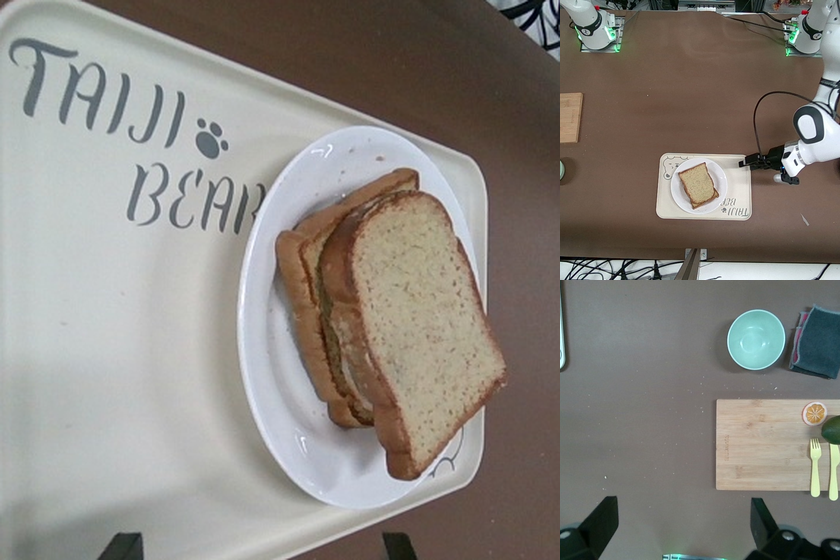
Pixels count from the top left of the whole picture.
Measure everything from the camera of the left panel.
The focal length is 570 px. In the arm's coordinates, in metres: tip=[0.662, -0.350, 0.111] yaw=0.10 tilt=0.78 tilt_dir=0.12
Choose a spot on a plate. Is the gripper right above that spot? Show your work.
Plate: pixel (271, 366)
Going straight down, the gripper lands at: (84, 472)
Error right in the image ~ 0.110 m
Error up in the image ~ 0.036 m
Image right, in the arm's axes = (cos(yaw), sin(yaw)) = (cos(0.10), sin(0.10)) = (0.995, 0.100)
Image up, in the arm's axes = (-sin(yaw), cos(yaw)) = (-0.100, 0.995)
Move = error right * image right + error up * image up = 0.110 * (0.995, 0.100) + 0.036 * (-0.100, 0.995) = (0.106, 0.047) m
Target = tip + move = (0.662, -0.350) + (0.106, 0.047) = (0.768, -0.303) m
Distance to move = sqrt(0.106**2 + 0.047**2) = 0.116 m
Lined up (within 0.02 m)? 0.116 >= 0.02, so no
